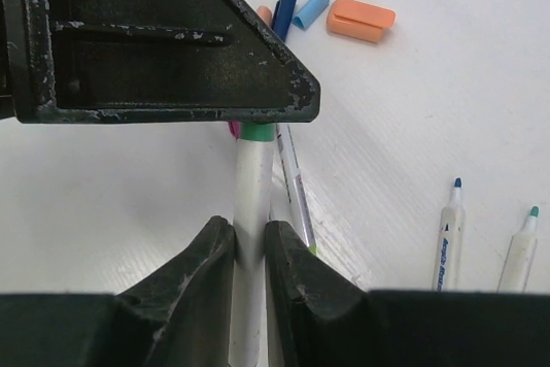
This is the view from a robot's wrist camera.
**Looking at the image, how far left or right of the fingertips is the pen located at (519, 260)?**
Right: 6.2 inches.

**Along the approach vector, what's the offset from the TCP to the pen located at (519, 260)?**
1.4 inches.

